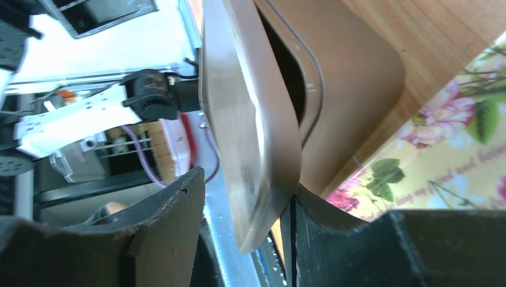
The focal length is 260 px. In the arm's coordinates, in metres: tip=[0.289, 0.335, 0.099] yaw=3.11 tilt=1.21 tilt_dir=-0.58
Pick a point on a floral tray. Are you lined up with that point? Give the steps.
Floral tray: pixel (436, 167)
Spot straight below the gripper: (338, 152)
Error right in the picture ≈ 0.060 m
Error up in the picture ≈ 0.014 m (measured parallel to the ground, though from here the point appears below the landing spot)
Picture right, in the arm's axes = (cos(yaw), sin(yaw)) = (cos(3.11), sin(3.11)) = (-1.000, 0.032)
Picture up, in the arm's axes = (-sin(yaw), cos(yaw)) = (-0.032, -1.000)
Move = error right × picture right + error up × picture up = 0.060 × (-1.000, 0.032) + 0.014 × (-0.032, -1.000) = (-0.060, -0.012) m
New position = tip + move = (0.289, 0.335) + (-0.060, -0.012) = (0.229, 0.323) m
Length of the move = √((-0.060)² + (-0.012)²) = 0.061 m
Lined up (within 0.02 m)? 0.061 ≥ 0.02, so no
